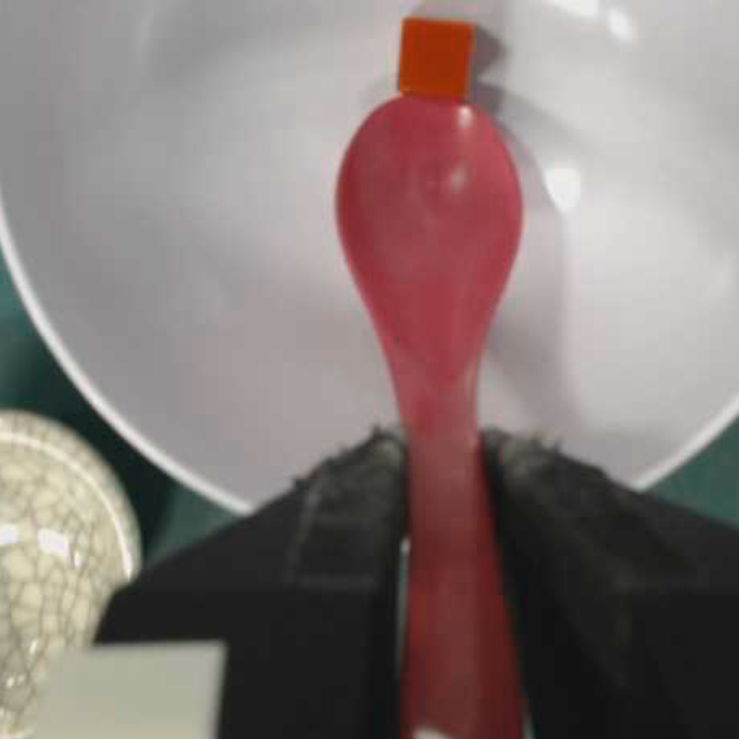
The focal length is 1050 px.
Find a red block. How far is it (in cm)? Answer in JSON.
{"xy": [437, 55], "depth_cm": 20.5}
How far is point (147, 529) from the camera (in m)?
0.28
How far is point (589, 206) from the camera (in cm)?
22.7
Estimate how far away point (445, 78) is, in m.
0.21
